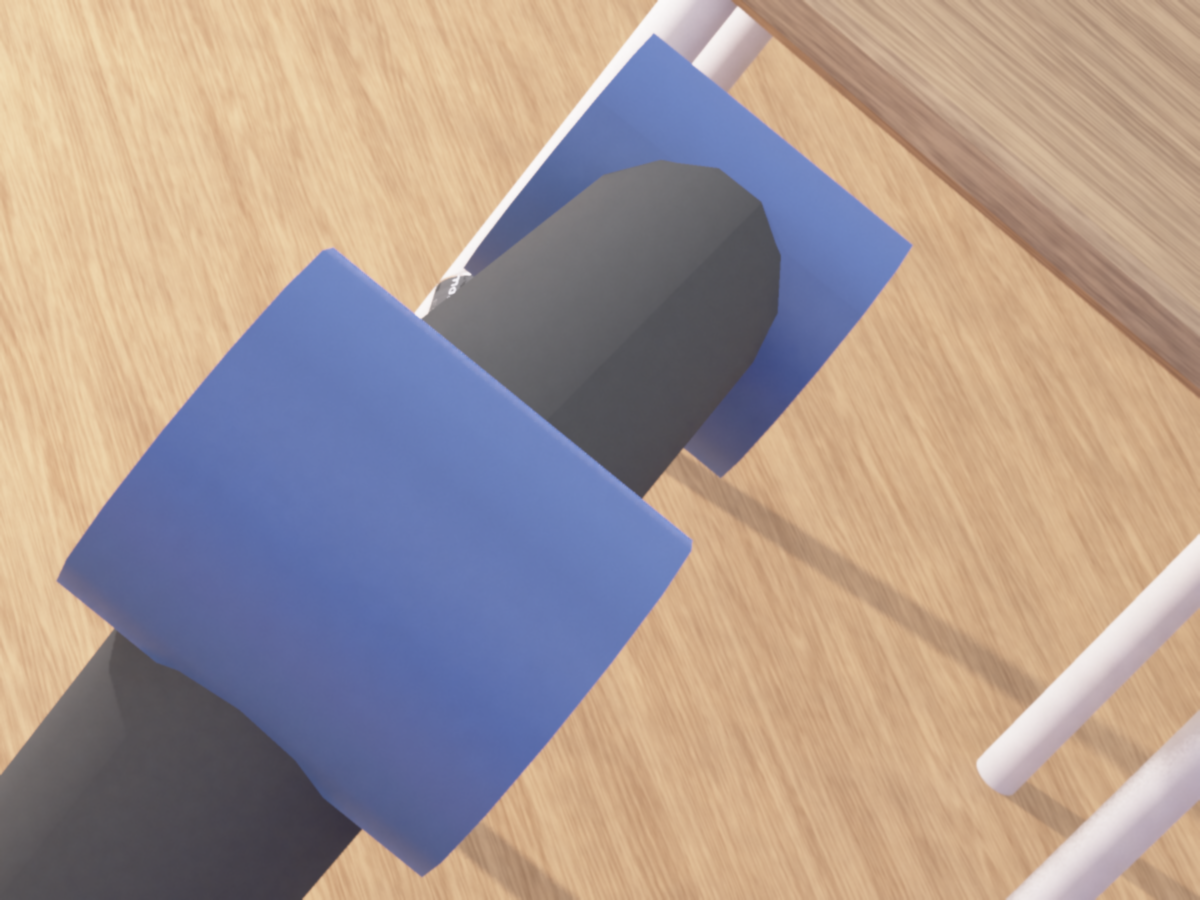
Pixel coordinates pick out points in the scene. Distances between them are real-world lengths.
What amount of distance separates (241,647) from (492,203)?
146.6cm

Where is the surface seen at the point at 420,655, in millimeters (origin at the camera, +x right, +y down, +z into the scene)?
(-36, 42, 741)

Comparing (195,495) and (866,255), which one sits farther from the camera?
(866,255)

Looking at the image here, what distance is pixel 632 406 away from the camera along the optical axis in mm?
875

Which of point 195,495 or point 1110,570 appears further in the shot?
point 1110,570

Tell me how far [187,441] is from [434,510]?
0.05 meters

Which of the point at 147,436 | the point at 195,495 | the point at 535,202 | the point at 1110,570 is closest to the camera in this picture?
the point at 195,495

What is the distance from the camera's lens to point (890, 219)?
8.244 ft

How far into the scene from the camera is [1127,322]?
152.2cm

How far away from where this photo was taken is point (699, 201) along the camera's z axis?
3.375 feet

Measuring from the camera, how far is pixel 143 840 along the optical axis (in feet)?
2.58

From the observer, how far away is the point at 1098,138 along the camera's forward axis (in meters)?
1.58

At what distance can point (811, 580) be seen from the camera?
2.12m

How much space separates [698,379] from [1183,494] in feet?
5.18

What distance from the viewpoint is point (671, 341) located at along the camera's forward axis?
927mm

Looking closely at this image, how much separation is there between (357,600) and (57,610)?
0.98 m

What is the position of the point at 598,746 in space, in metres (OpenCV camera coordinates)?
(-0.001, 0.153, 1.877)

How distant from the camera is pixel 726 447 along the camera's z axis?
1.08 metres

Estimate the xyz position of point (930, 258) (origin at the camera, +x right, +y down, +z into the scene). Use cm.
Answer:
(22.7, -13.2, 250.7)

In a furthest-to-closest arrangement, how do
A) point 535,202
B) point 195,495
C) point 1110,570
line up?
point 1110,570, point 535,202, point 195,495

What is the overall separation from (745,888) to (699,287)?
93.5 cm

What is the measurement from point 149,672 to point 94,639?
93.2 cm

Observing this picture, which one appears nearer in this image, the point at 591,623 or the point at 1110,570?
the point at 591,623
